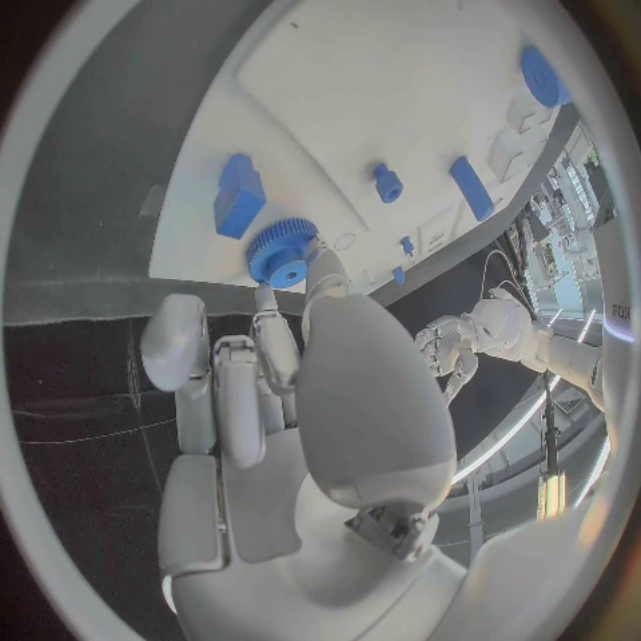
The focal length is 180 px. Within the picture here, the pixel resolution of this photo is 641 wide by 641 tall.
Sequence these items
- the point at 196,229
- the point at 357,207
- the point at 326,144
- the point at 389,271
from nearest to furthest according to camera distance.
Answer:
1. the point at 326,144
2. the point at 196,229
3. the point at 357,207
4. the point at 389,271

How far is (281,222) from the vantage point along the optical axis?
0.112 m

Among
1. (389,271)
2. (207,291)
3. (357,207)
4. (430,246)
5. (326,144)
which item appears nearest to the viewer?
(326,144)

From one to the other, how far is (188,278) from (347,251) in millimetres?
155

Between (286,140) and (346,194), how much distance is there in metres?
0.042

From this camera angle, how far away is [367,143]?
0.216 feet

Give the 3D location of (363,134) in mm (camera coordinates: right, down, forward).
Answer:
(22, -65, 61)

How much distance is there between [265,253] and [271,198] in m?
0.030

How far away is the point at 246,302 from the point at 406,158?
0.194 m

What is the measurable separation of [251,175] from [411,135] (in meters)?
0.079

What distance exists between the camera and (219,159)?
0.062 m

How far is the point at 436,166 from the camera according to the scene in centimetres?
8.6

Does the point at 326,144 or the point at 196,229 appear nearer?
the point at 326,144

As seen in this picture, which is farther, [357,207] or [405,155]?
[357,207]

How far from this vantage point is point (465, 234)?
274mm

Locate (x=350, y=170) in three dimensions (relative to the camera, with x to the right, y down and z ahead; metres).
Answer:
(0.018, -0.061, 0.078)

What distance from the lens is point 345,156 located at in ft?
0.230

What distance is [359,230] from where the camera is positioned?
0.520ft

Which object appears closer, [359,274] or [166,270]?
[166,270]

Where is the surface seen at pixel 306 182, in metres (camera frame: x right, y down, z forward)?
(-0.005, -0.064, 0.093)

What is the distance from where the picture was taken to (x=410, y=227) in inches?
7.34

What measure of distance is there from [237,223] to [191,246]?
0.057 m

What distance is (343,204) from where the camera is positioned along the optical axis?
12.1cm
